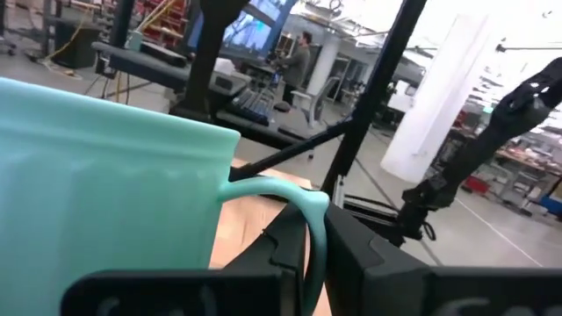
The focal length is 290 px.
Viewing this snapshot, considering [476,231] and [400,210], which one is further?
[476,231]

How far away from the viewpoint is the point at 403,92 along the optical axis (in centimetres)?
424.1

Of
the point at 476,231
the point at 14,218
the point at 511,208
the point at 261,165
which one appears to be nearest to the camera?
the point at 14,218

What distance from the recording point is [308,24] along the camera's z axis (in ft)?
14.351

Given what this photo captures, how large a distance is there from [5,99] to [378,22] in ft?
16.445

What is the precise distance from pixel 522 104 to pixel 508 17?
3.826 meters

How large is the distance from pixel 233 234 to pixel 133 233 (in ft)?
1.427

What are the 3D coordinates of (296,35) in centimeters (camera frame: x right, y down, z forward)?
(19.8, -192.0, 433.3)

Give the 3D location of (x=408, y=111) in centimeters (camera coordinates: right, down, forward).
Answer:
(168.8, -67.5, 381.3)

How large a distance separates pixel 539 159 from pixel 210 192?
5.856 metres

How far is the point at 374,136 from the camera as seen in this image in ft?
17.239

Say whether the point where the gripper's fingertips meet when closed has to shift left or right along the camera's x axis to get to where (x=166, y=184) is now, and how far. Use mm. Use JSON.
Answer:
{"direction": "left", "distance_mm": 44}

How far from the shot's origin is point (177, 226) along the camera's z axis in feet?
0.282

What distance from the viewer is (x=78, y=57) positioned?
369.5cm

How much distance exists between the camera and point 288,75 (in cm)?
409.6

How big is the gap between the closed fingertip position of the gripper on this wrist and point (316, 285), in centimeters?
3.2

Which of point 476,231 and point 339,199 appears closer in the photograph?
point 339,199

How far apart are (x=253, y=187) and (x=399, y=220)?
28.46 inches

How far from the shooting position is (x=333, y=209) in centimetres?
9.3

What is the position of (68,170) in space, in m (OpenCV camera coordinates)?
(-0.054, 0.002, 0.070)

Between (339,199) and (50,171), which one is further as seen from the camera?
(339,199)

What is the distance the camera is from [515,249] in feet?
10.424

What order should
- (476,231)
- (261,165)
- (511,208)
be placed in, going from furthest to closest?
(511,208) → (476,231) → (261,165)

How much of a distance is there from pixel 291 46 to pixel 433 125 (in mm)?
2300

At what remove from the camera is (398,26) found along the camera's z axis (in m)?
0.548

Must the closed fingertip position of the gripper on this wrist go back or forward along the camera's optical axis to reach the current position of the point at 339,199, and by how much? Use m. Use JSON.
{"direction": "forward", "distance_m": 0.532}

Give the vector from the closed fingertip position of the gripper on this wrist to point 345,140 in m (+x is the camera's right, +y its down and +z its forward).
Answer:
(0.127, -0.066, 0.518)
